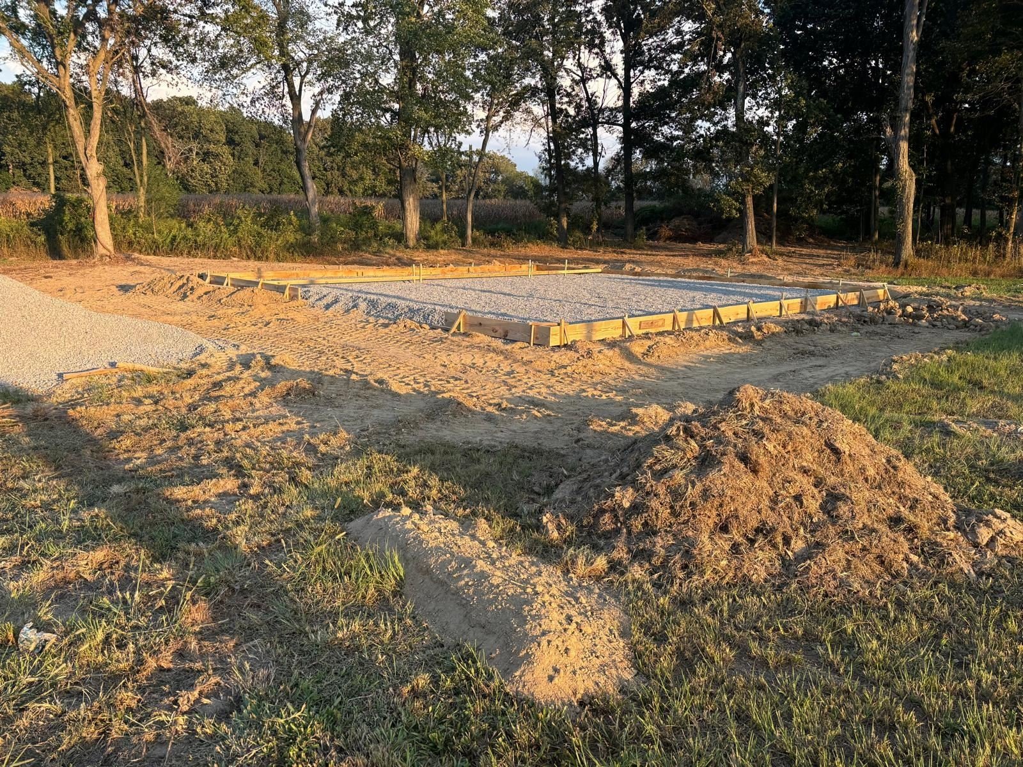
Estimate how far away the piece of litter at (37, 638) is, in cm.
252.9
